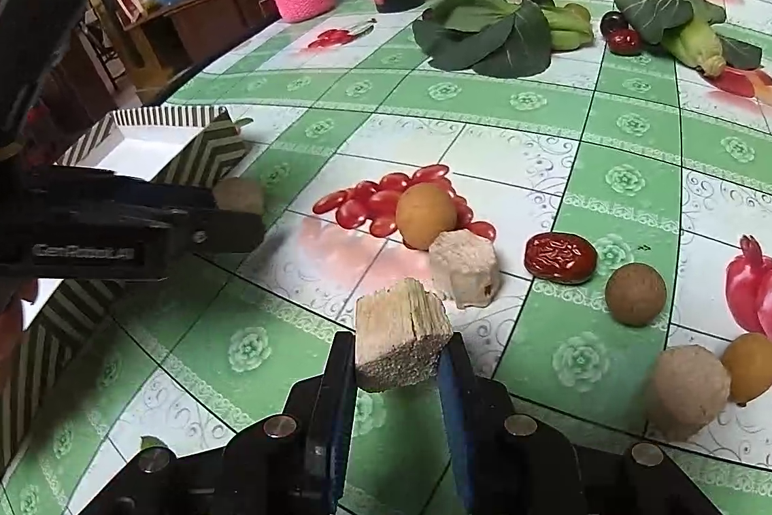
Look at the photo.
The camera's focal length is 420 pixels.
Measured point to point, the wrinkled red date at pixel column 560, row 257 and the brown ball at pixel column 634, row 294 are 3.2cm apart.
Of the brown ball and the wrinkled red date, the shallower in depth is the brown ball.
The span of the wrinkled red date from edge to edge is 1.9cm.
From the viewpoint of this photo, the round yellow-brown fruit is 16.8cm away.
